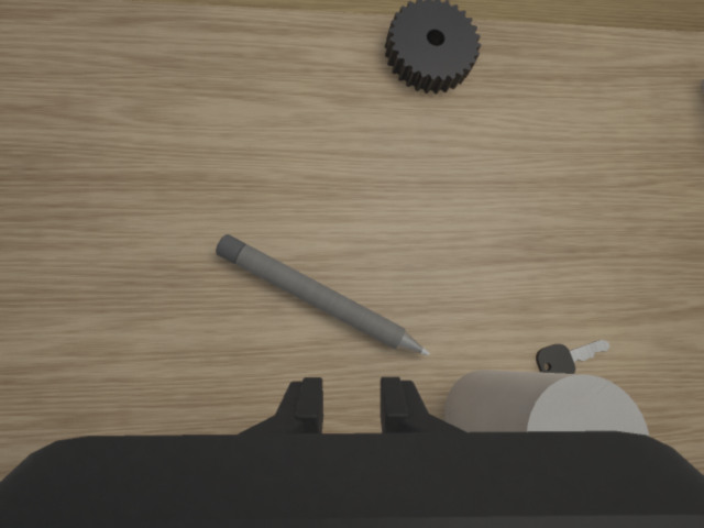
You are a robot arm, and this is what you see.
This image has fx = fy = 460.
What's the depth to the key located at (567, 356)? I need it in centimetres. 24.1 centimetres
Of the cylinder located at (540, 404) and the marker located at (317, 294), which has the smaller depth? The cylinder
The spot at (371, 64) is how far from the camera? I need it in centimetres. 26.5 centimetres
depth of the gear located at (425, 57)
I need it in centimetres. 25.4 centimetres
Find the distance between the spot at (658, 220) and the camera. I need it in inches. 10.5 inches
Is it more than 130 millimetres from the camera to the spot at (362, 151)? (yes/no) Yes
